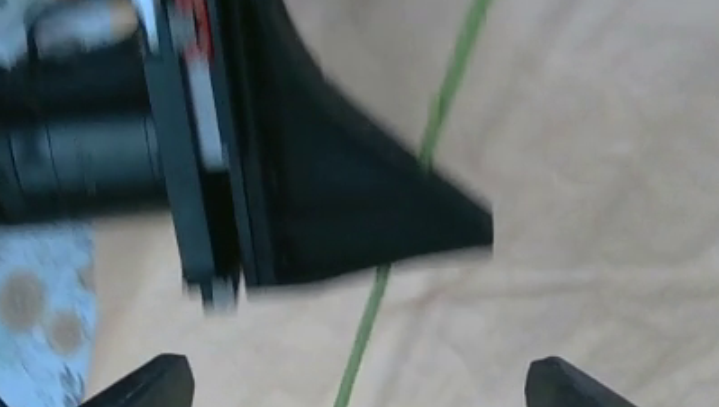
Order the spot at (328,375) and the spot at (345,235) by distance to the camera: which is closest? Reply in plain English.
The spot at (345,235) is closer.

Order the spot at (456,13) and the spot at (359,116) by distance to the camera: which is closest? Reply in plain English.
The spot at (359,116) is closer.

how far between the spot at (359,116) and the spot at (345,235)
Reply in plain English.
Close to 0.039 meters.

